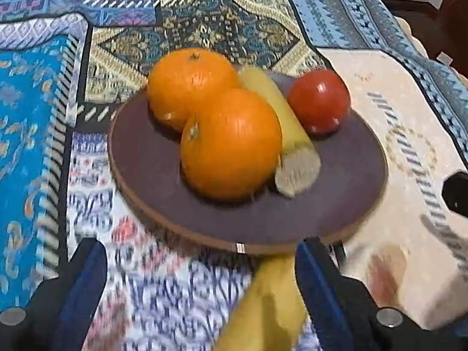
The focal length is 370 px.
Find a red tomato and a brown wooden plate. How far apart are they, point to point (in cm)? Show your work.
Red tomato: pixel (319, 98), depth ~ 25.2 cm
Brown wooden plate: pixel (266, 224), depth ~ 20.4 cm
Difference across the image ~ 9.3 cm
Depth difference = 25.2 - 20.4 = 4.8 cm
Distance = sqrt(difference across the image**2 + depth difference**2) = sqrt(9.3**2 + 4.8**2) = 10.5 cm
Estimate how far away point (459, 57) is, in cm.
159.3
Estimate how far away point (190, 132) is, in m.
0.204
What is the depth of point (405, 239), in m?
0.224
